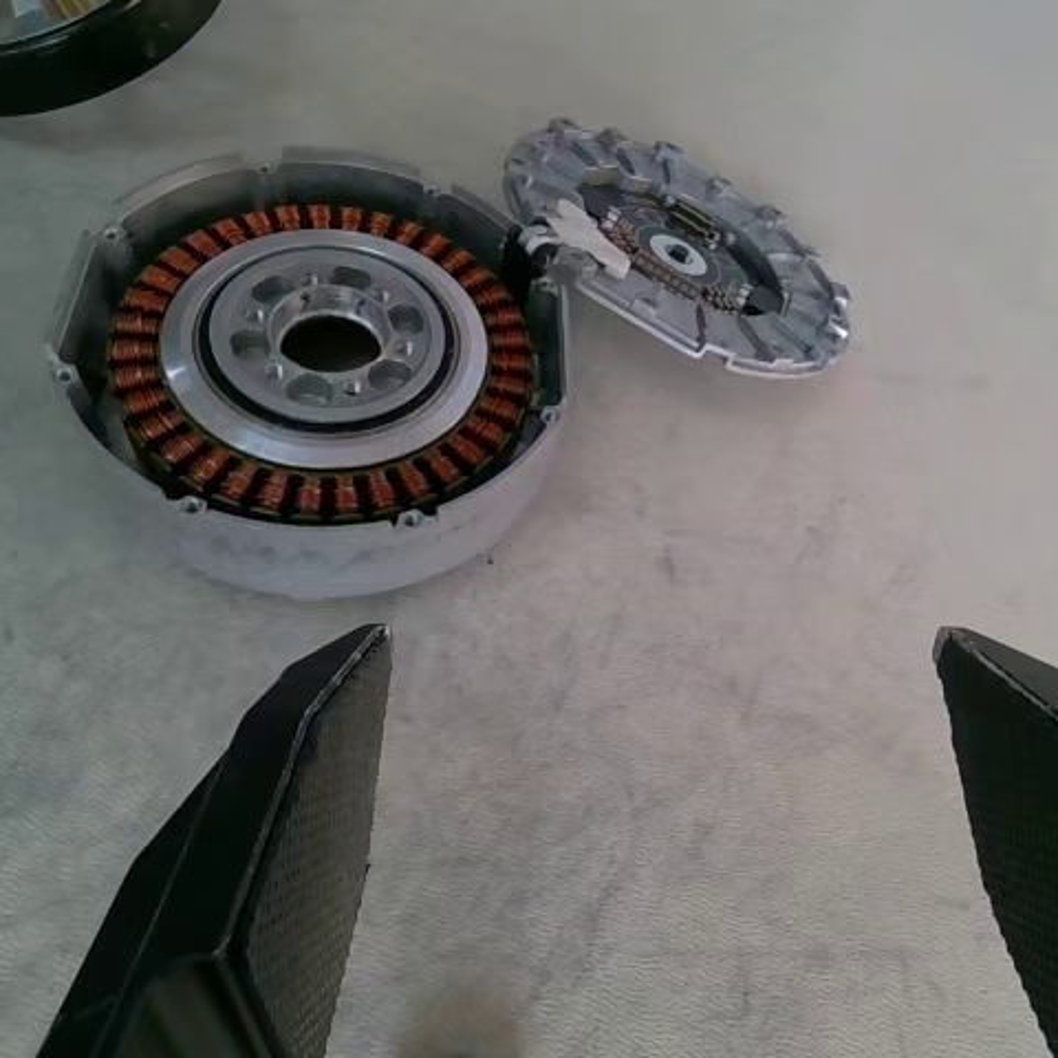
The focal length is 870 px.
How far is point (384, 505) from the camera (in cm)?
14.7
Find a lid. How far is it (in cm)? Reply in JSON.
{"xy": [679, 247], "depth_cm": 21.0}
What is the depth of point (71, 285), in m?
0.151
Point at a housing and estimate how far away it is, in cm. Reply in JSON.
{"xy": [320, 362], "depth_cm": 16.5}
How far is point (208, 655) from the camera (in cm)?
15.2
